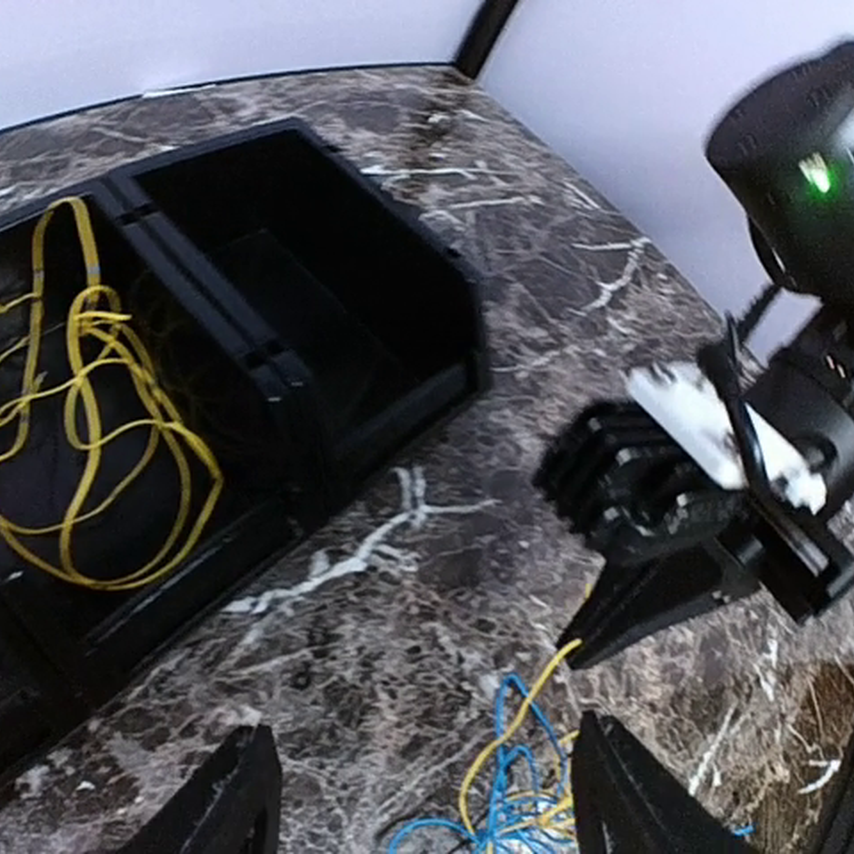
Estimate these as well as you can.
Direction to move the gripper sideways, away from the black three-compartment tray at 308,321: right.
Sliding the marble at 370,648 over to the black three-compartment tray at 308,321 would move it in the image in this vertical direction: up.
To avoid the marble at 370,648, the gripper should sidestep right.
